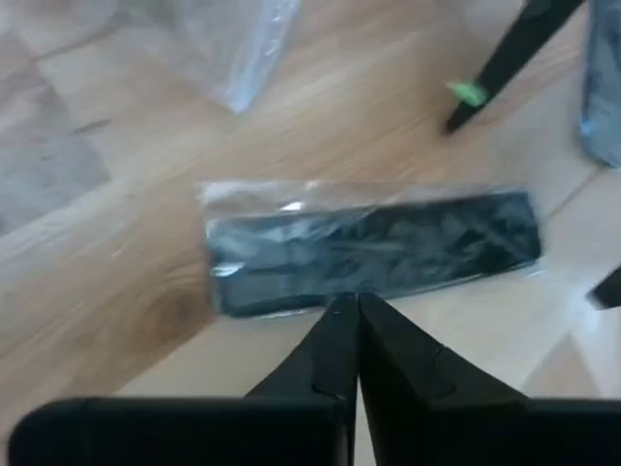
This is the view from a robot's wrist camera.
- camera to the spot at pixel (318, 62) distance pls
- 13.2 cm
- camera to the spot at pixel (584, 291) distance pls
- 17.3 cm
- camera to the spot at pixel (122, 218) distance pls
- 10.5 cm
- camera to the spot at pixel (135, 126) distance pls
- 10.9 cm
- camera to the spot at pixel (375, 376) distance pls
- 8.1 cm
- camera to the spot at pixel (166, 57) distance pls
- 11.3 cm
